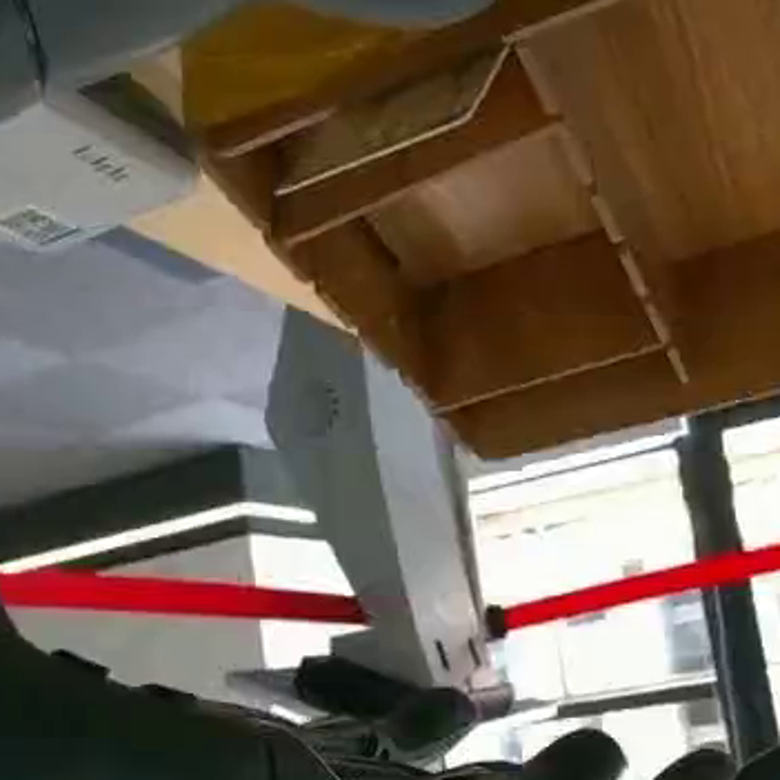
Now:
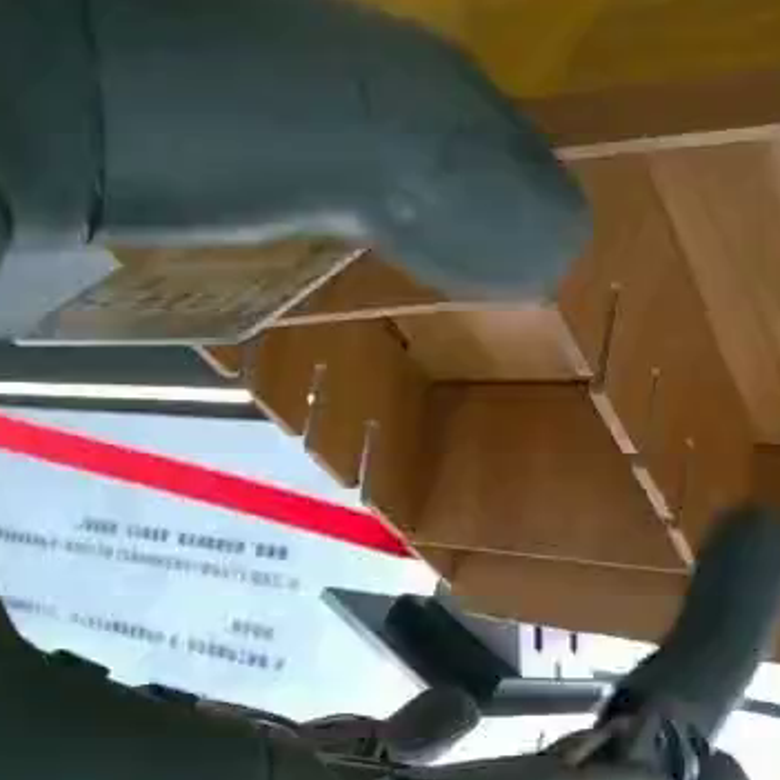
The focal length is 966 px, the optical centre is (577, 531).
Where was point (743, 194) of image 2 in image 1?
[643, 58]
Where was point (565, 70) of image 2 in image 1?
out of view
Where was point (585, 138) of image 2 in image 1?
[591, 0]
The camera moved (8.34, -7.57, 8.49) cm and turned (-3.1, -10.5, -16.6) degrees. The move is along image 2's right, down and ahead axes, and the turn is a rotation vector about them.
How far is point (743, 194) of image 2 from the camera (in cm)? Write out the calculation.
In image 1: (643, 58)
Lens distortion: small
Without the rotation = (643, 58) rotated by (3.1, 10.5, 16.6) degrees = (980, 38)
Parallax in x = 980 - 743 = 237 px
Pixels from centre = 980 - 577 = 403 px
Depth = (focal length * move right - pixels from centre * move ahead) / parallax = (966 * 8.34 - 403 * 8.49) / 237 = (8056.44 - 3421.47) / 237 = 4634.97 / 237 = 19.6 cm
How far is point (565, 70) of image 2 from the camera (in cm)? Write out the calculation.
In image 1: out of view, so can't triangulate
Depth: about 14.0 cm
